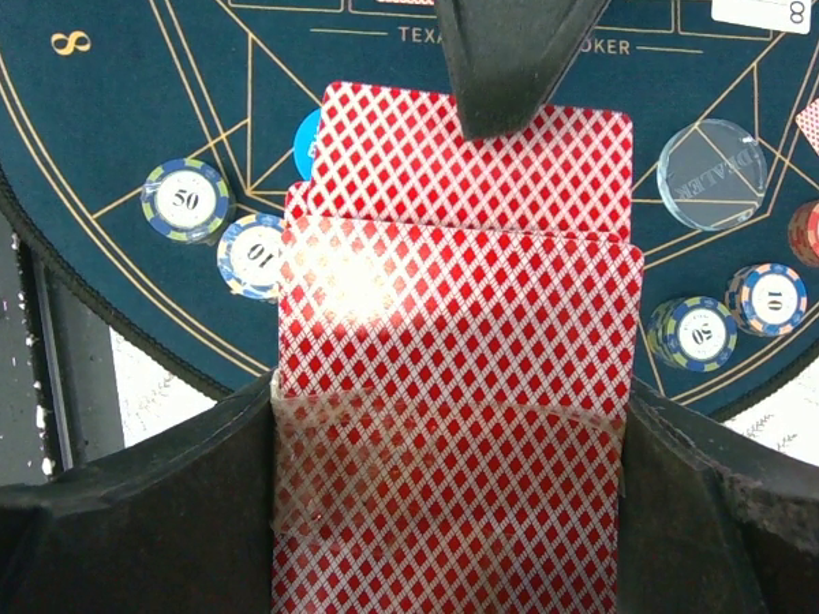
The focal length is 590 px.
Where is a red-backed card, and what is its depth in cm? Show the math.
Position in the image: (535, 180)
Endpoints: (320, 148), (631, 179)
Apparent span = sqrt((631 - 320)^2 + (179 - 148)^2) = 313 px
Actual span ≈ 5.9 cm
Depth = focal length * actual span / apparent span = 590 * 5.9 / 313 = 11.1 cm
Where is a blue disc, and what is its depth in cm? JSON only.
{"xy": [298, 149], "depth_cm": 30.7}
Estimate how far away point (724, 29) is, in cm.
34.3
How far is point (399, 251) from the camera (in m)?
0.105
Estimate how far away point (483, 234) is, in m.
0.105
